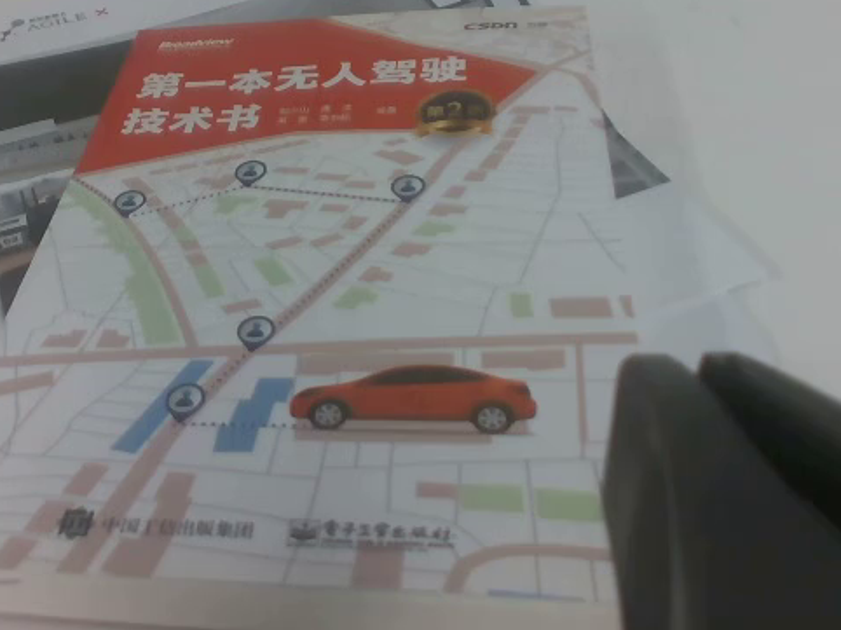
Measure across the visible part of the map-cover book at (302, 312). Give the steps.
Actual size ≈ 18.4 cm
Edges: (19, 290), (635, 338)
Size in pixels = √((635 - 19)² + (338 - 290)²) = 618 px
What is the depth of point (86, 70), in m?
0.452
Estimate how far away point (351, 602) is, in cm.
23.5
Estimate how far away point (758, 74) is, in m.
0.379
